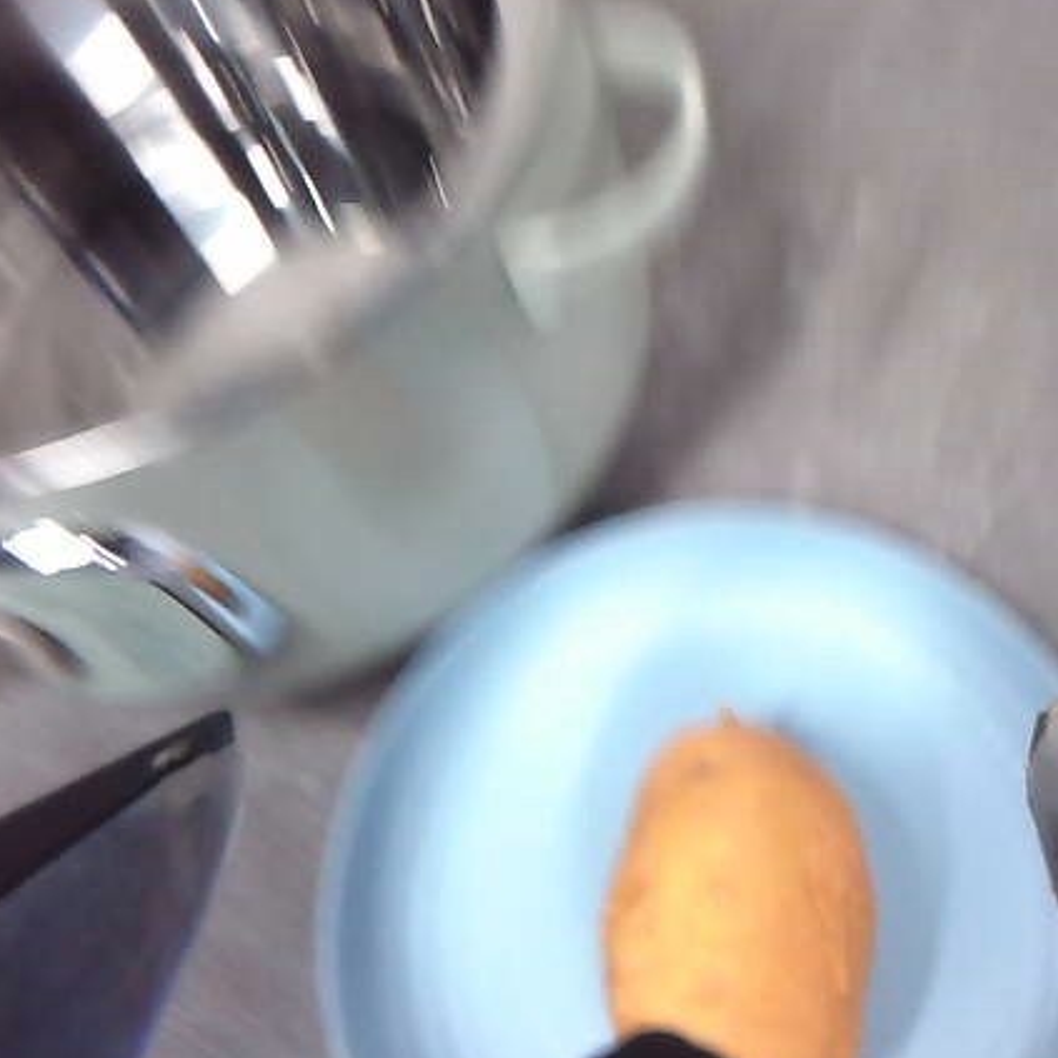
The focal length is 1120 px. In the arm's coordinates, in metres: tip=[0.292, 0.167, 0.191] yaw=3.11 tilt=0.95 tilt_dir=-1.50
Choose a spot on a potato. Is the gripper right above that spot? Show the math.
Potato: pixel (739, 929)
Where the gripper would land: (715, 962)
Error right in the image ≈ 0.006 m
Error up in the image ≈ 0.006 m
Image right, in the arm's axes = (cos(yaw), sin(yaw)) = (cos(3.11), sin(3.11)) = (-1.000, 0.032)
Image up, in the arm's axes = (-sin(yaw), cos(yaw)) = (-0.032, -1.000)
Move = error right × image right + error up × image up = 0.006 × (-1.000, 0.032) + 0.006 × (-0.032, -1.000) = (-0.006, -0.006) m
Goal = tip + move = (0.292, 0.167) + (-0.006, -0.006) = (0.286, 0.161) m
Length of the move = √((-0.006)² + (-0.006)²) = 0.008 m
Lined up (within 0.02 m)? 0.008 < 0.02, so yes
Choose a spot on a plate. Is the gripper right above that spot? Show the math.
Plate: pixel (488, 791)
Where the gripper would land: (715, 962)
Error right in the image ≈ -0.065 m
Error up in the image ≈ 0.058 m
Image right, in the arm's axes = (cos(yaw), sin(yaw)) = (cos(3.11), sin(3.11)) = (-1.000, 0.032)
Image up, in the arm's axes = (-sin(yaw), cos(yaw)) = (-0.032, -1.000)
Move = error right × image right + error up × image up = -0.065 × (-1.000, 0.032) + 0.058 × (-0.032, -1.000) = (0.063, -0.060) m
Goal = tip + move = (0.292, 0.167) + (0.063, -0.060) = (0.355, 0.107) m
Length of the move = √(0.063² + (-0.060)²) = 0.087 m
Lined up (within 0.02 m)? 0.087 ≥ 0.02, so no
